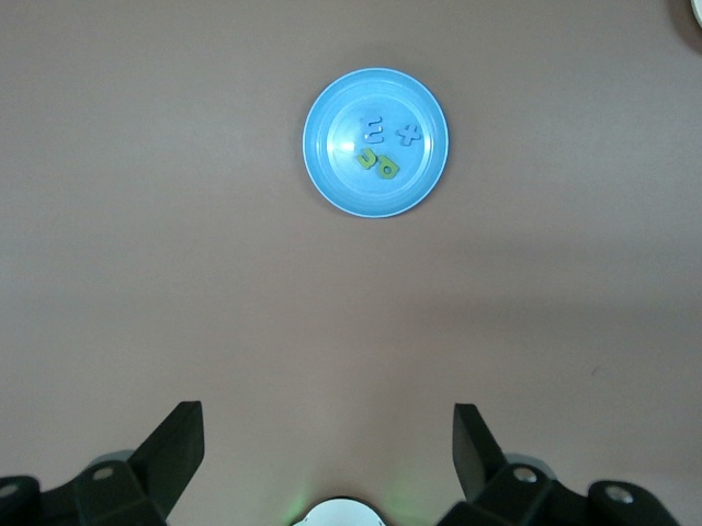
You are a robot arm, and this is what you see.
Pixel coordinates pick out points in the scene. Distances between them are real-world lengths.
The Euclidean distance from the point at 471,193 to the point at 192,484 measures 66.9 cm.
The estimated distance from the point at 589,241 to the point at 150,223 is 65.2 cm.
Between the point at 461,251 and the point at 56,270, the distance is 63.1 cm.
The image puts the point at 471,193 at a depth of 60.9 cm.
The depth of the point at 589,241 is 61.2 cm.
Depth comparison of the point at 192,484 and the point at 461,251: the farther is the point at 192,484.
